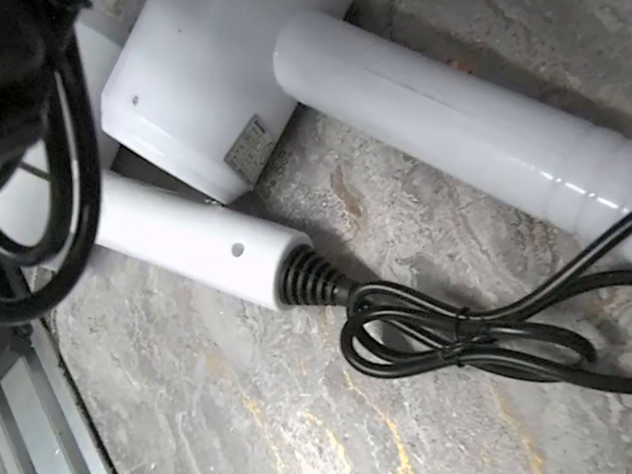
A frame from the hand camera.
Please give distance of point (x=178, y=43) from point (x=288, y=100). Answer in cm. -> 4.8 centimetres
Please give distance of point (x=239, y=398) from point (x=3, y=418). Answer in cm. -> 15.9 centimetres
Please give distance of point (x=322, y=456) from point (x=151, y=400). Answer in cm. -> 9.6 centimetres
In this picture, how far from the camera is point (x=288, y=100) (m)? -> 0.282 metres
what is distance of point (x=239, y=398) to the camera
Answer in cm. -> 28.2 centimetres
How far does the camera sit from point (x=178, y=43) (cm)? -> 26.6 centimetres
